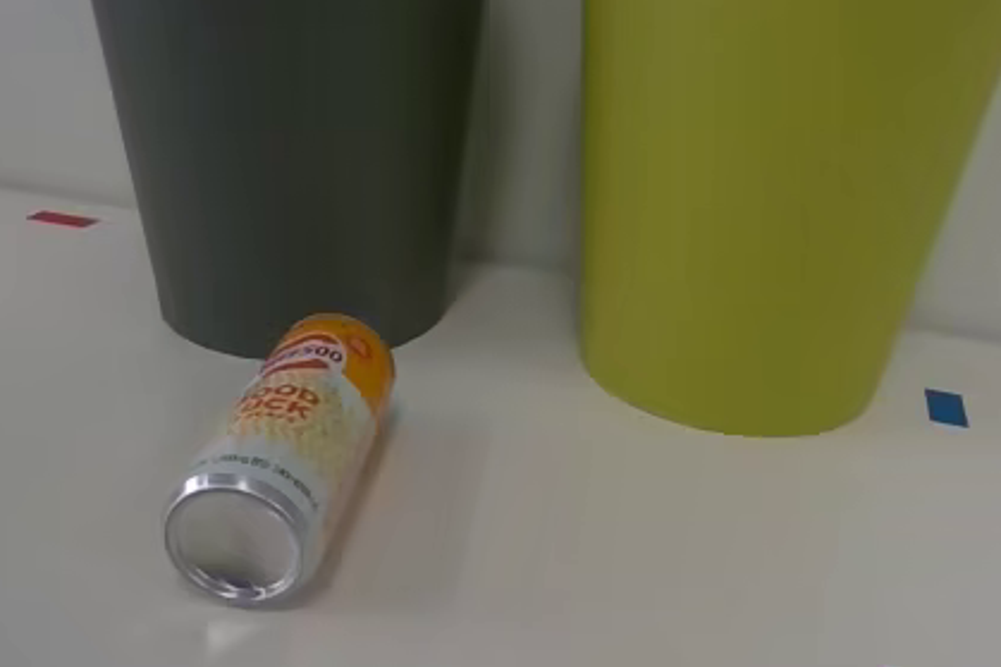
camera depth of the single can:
30.7 cm
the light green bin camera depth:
35.8 cm
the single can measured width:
5.0 cm
